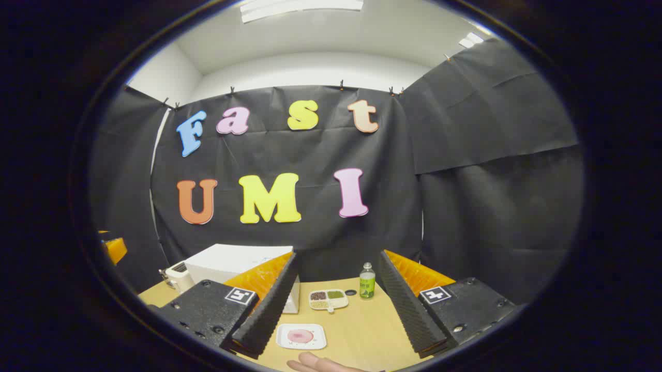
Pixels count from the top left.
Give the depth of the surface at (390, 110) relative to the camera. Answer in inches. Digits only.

39.2

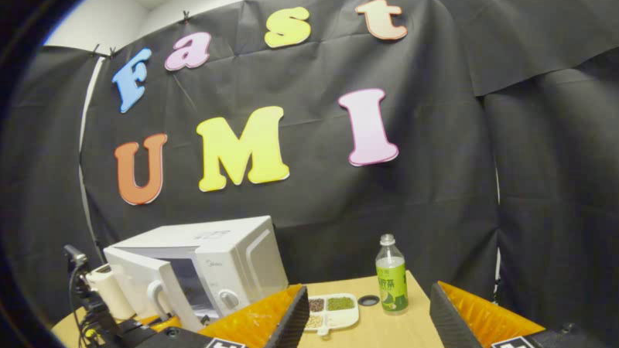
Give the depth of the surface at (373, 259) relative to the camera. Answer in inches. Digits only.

31.9

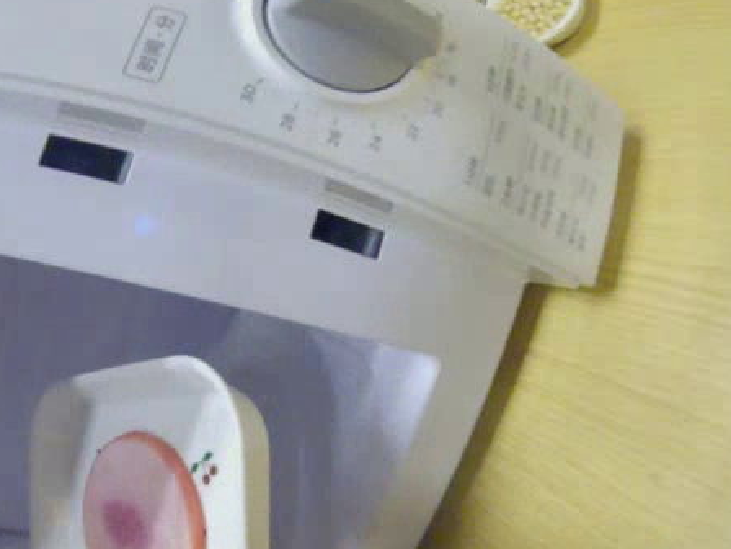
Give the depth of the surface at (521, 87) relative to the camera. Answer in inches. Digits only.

6.1

